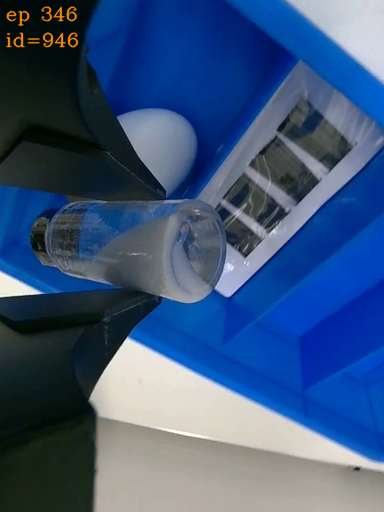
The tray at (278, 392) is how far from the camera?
Roughly 26.5 cm
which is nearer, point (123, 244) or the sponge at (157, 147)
Point (123, 244)
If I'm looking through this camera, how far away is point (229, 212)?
Roughly 25.2 cm
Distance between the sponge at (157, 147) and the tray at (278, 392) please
Roughly 19.8 cm
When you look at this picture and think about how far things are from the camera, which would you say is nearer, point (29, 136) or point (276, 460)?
Point (29, 136)
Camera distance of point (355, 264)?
Roughly 26.7 cm
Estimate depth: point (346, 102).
Roughly 19.5 cm
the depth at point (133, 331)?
Roughly 23.4 cm
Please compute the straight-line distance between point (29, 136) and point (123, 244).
Roughly 5.2 cm
